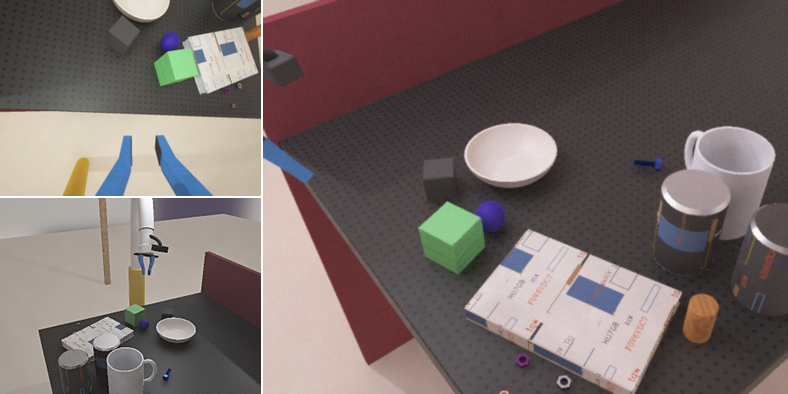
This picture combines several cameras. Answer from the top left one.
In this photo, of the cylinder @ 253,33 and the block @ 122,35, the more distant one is the cylinder.
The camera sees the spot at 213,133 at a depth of 44.4in.
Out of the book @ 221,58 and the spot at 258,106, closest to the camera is the book @ 221,58.
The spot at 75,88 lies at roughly 8.0in from the camera.
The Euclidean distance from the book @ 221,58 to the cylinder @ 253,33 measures 5.7in.
